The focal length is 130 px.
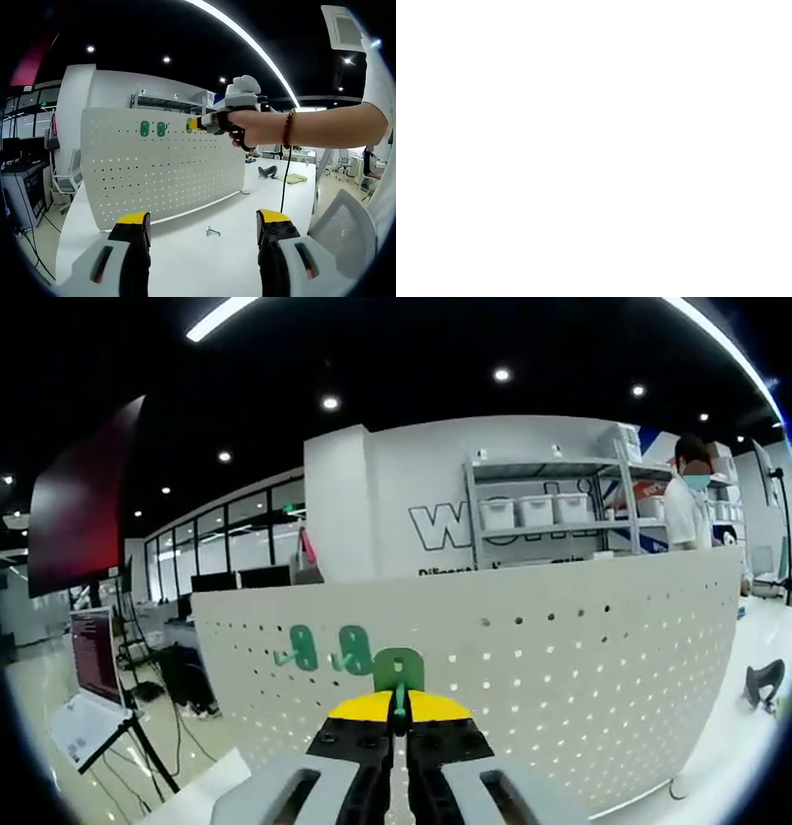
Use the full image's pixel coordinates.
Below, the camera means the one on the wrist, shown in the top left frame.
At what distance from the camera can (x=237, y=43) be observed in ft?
6.402

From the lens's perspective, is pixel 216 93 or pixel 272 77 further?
pixel 216 93

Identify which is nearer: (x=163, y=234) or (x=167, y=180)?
(x=163, y=234)

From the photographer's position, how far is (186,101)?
2.623m

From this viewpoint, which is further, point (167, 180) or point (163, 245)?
point (167, 180)

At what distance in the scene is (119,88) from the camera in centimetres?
212.4

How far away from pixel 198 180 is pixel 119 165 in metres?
0.291

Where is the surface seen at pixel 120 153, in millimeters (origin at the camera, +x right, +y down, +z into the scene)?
(-221, 4, 309)

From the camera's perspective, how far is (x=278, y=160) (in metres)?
1.806

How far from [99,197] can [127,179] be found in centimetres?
11.0

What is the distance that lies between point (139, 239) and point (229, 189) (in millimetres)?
611

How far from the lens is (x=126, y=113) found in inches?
12.16

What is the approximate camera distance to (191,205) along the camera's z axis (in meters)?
0.486

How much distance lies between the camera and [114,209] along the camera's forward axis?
0.980 ft

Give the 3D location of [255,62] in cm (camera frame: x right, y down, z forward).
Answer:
(137.3, -226.2, 257.0)

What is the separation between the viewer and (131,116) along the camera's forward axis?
1.043ft

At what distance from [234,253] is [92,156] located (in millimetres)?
450
